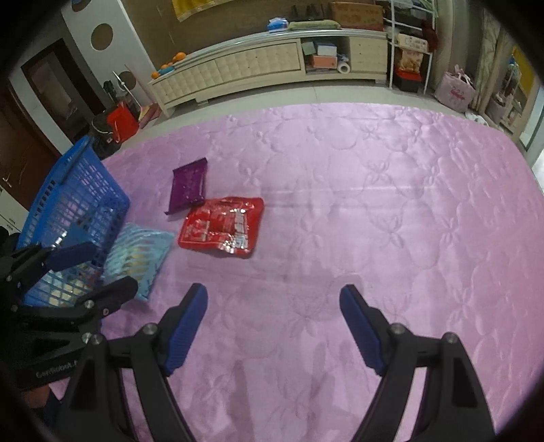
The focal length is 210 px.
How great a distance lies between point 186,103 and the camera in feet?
4.449

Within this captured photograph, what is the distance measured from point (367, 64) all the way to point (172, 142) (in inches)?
52.47

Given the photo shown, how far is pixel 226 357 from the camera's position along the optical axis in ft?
0.474

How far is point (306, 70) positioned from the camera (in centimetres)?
104.0

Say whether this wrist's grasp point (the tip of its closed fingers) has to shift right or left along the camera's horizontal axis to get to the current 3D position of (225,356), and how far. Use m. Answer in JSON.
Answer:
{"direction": "left", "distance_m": 0.040}

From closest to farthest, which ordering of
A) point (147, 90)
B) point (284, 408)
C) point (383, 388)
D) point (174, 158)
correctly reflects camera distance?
point (383, 388), point (284, 408), point (174, 158), point (147, 90)

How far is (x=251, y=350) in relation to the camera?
14.4 cm

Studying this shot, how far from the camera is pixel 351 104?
260mm

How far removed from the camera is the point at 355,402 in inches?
4.23

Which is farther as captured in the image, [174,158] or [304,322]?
[174,158]

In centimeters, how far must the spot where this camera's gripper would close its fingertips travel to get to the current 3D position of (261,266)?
4.9

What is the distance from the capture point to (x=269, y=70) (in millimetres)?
1042

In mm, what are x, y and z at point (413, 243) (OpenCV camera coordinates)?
(124, 11, 154)

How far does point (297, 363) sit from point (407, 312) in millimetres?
94

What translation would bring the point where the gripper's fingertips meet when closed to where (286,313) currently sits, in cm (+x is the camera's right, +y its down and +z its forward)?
(0.9, 2.8, 2.4)

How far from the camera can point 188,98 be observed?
1198mm

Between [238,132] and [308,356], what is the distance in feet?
0.939

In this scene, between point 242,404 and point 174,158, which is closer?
point 242,404

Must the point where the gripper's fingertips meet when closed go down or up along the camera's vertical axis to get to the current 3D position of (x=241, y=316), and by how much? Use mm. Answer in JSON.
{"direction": "down", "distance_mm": 33}

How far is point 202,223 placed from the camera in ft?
0.665

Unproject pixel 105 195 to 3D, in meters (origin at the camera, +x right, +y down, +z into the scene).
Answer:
(-0.222, -0.048, 0.206)

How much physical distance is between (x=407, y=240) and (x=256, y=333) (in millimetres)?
150

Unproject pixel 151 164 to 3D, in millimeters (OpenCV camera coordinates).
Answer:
(-206, -114, 296)

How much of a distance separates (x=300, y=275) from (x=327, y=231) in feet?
0.149

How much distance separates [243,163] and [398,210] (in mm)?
181

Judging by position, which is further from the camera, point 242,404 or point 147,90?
point 147,90

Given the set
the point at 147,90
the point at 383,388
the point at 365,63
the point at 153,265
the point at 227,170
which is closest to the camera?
the point at 383,388
